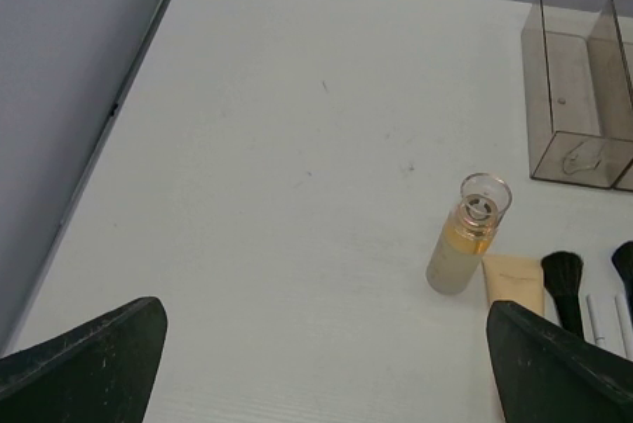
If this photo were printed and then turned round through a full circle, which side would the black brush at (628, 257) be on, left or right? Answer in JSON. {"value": "right"}
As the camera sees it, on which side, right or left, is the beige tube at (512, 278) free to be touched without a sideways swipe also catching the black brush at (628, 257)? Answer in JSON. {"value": "left"}
